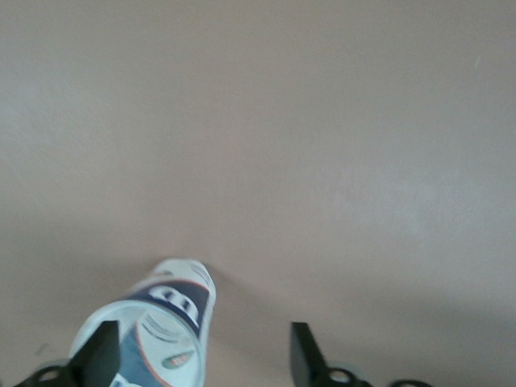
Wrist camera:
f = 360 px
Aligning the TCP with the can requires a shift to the left.
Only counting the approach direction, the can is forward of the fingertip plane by 4.4 cm.
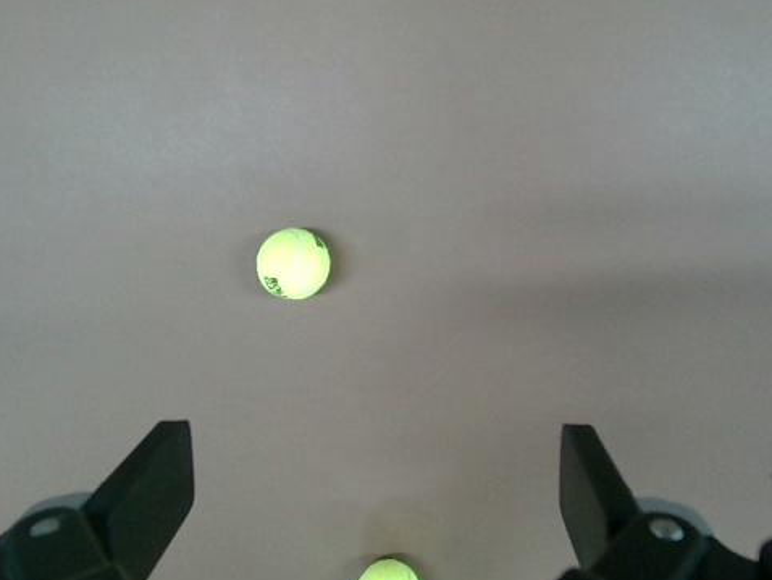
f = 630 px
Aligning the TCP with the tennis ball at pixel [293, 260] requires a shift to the left.
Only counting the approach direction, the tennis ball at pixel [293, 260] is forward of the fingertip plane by 41.6 cm.
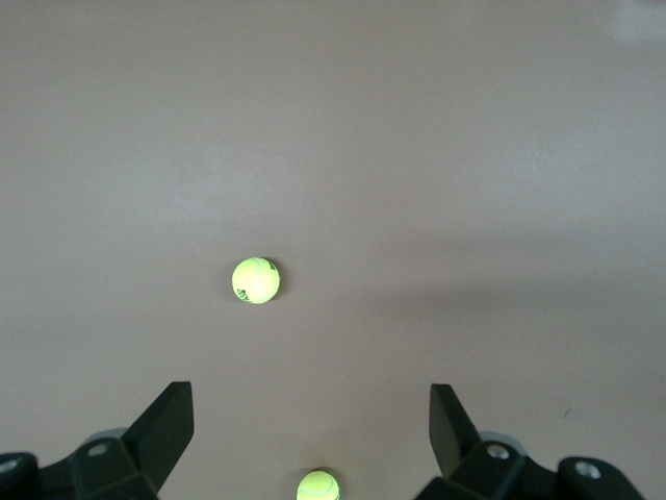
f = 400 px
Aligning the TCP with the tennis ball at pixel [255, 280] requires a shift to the left.
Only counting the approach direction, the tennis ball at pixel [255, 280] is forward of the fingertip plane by 41.4 cm.
